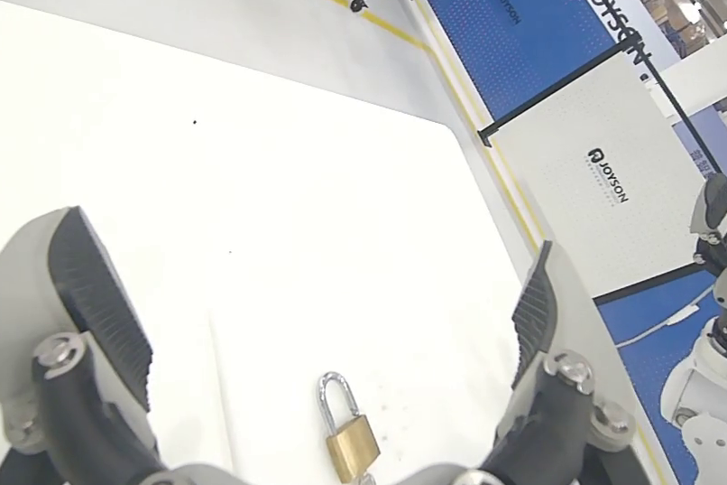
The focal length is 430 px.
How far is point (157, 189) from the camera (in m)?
0.311
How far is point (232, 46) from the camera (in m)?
1.612
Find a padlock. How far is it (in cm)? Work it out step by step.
Position in the image: (354, 450)
Endpoints: (324, 374), (363, 474)
Size in pixels = sqrt((363 - 324)**2 + (474 - 374)**2) = 107 px
True size ~ 7.8 cm
Depth = focal length * true size / size in pixels = 430 * 7.8 / 107 = 31.3 cm
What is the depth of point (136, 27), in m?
1.318
